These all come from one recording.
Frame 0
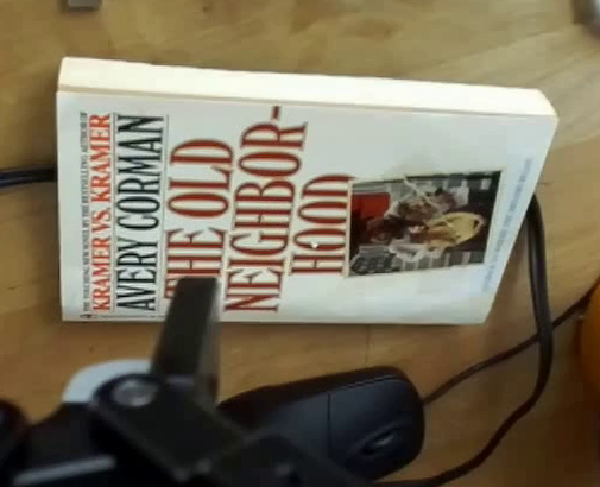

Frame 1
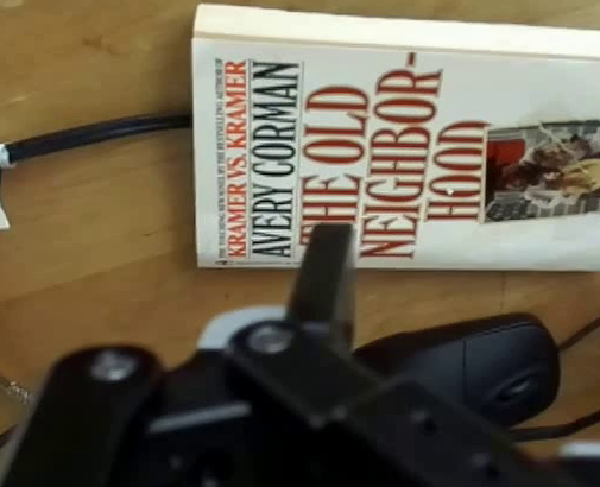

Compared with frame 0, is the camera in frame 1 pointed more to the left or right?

left

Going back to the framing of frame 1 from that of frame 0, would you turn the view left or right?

left

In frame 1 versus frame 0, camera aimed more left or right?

left

